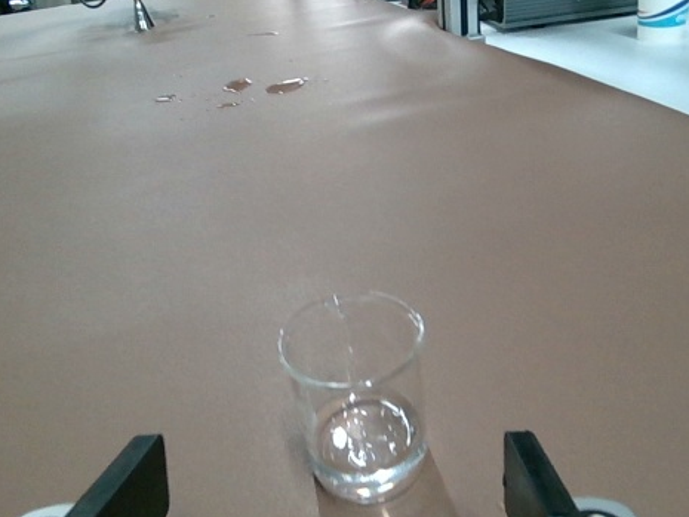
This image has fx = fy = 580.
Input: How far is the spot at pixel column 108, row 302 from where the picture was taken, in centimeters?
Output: Its depth is about 33.0 cm.
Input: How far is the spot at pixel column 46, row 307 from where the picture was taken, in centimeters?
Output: Its depth is about 33.6 cm.
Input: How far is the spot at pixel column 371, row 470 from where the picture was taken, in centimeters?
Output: Its depth is about 20.4 cm.
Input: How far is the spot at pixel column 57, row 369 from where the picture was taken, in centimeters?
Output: Its depth is about 28.8 cm.
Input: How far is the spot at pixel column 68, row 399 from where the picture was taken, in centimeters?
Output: Its depth is about 26.9 cm.
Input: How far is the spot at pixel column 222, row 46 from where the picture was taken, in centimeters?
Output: Its depth is about 87.8 cm.
